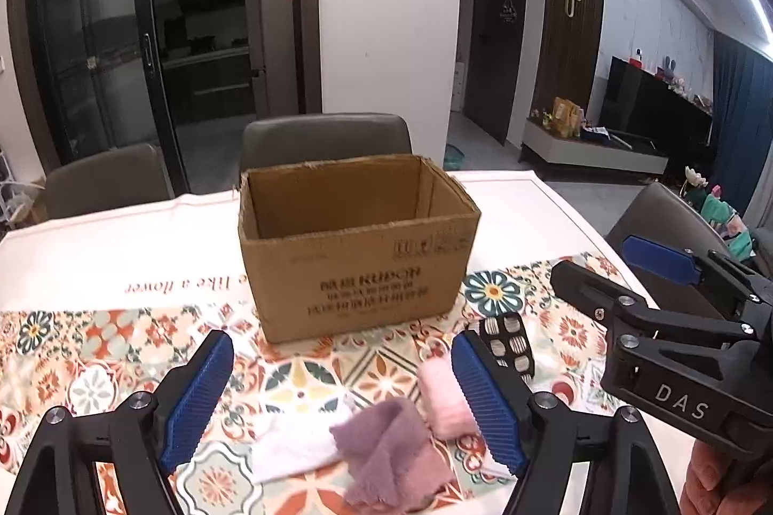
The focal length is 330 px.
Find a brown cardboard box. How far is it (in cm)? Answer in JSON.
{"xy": [353, 244], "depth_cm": 29.0}
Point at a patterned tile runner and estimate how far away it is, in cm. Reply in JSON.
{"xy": [110, 352], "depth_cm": 34.5}
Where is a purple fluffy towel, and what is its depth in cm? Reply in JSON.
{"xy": [383, 439], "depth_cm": 24.7}
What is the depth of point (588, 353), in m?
0.333
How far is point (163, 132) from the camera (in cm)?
136.1
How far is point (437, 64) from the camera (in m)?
1.236
